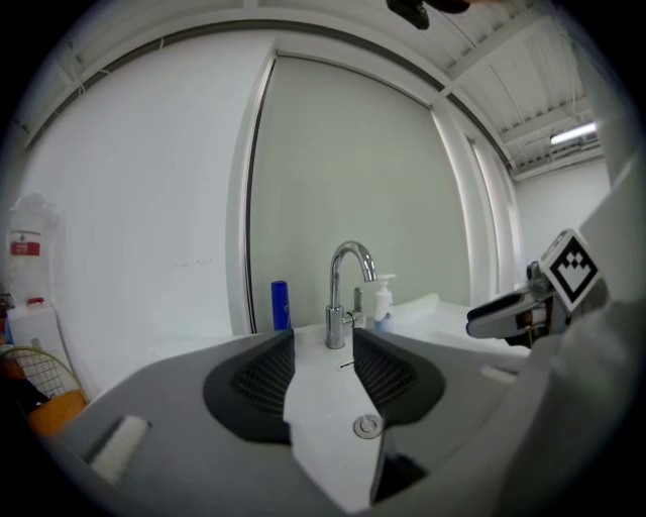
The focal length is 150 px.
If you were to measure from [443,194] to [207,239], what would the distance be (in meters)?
1.339

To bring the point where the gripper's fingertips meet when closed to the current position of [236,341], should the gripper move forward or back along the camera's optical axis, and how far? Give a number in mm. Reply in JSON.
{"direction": "back", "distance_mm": 38}

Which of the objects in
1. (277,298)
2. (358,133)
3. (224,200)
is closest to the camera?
(277,298)

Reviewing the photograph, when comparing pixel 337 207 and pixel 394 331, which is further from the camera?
pixel 337 207

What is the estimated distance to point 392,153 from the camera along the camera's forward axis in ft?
2.425

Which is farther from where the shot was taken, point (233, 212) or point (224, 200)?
point (233, 212)

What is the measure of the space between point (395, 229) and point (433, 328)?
470 millimetres

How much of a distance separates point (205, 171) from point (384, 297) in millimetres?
598

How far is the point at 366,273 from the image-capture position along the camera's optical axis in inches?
9.56

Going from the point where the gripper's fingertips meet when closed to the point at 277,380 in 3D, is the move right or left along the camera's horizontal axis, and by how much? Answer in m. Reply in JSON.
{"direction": "left", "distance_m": 0.036}

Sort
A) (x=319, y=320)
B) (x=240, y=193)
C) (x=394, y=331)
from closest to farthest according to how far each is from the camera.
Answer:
(x=394, y=331) → (x=240, y=193) → (x=319, y=320)

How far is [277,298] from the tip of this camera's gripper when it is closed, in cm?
21.1

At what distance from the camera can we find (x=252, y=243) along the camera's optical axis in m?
0.493

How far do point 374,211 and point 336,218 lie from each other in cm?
20.0

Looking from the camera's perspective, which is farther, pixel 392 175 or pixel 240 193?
pixel 392 175

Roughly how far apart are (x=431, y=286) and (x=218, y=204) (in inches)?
40.60

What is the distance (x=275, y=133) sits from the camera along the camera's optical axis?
1.762 feet

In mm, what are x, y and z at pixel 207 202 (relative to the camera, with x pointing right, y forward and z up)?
(-306, 322, 142)

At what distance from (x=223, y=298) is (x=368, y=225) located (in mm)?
595

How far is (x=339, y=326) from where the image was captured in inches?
13.60

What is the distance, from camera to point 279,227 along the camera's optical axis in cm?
52.5

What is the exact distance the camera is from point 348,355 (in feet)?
1.016

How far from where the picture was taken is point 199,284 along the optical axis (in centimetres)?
30.9

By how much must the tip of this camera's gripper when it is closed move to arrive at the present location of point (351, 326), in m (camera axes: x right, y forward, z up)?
(0.058, 0.252, -0.123)

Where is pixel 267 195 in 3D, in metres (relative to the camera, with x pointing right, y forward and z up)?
(-0.214, 0.519, 0.229)

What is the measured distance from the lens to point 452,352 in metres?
0.046

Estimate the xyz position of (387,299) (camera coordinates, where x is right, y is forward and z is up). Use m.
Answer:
(0.162, 0.378, -0.112)
